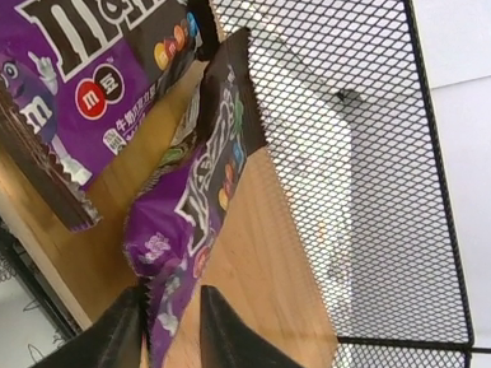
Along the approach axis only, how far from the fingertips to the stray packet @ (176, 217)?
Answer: Still 1.4 centimetres.
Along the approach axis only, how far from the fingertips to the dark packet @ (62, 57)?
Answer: Still 4.5 centimetres.
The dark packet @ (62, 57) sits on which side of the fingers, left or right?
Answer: Hmm, left.
